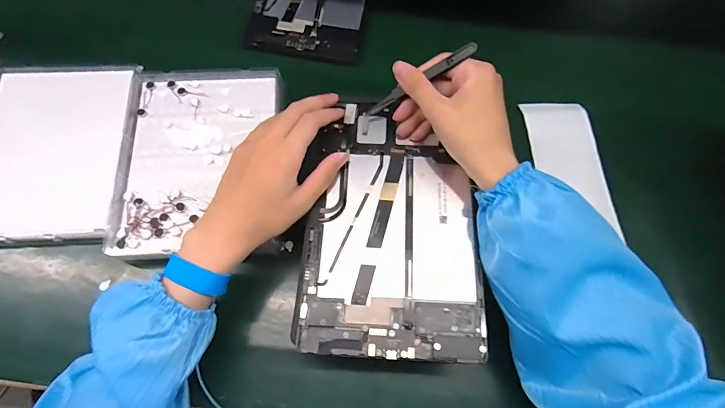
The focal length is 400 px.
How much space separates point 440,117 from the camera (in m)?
0.331

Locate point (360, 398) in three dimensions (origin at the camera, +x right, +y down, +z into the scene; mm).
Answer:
(-2, 183, 373)

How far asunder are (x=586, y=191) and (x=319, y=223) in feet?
1.028

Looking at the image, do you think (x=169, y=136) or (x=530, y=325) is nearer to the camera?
(x=530, y=325)

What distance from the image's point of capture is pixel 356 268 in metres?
0.338

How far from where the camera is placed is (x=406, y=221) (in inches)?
13.98

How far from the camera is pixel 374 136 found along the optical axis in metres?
0.391

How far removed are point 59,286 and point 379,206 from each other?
33.1 centimetres

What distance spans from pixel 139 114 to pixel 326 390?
35.6cm

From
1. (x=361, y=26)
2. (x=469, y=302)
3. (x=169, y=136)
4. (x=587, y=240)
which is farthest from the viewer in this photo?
(x=361, y=26)

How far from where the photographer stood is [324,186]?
1.168ft

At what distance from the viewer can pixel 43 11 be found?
2.277 feet

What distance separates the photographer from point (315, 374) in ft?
1.254

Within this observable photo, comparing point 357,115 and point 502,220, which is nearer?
point 502,220

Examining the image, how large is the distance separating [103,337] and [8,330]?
0.581 feet

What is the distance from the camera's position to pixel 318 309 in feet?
1.062

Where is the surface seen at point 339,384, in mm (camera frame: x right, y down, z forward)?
(-22, 172, 377)

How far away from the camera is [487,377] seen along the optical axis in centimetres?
38.2

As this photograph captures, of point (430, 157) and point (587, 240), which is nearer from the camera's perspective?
point (587, 240)

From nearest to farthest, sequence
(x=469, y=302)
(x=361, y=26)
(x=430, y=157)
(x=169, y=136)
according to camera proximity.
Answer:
(x=469, y=302) → (x=430, y=157) → (x=169, y=136) → (x=361, y=26)

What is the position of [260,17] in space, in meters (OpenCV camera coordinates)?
(-0.134, -0.245, 0.519)

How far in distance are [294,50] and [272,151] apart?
23.5cm

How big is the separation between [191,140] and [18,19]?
1.655 feet
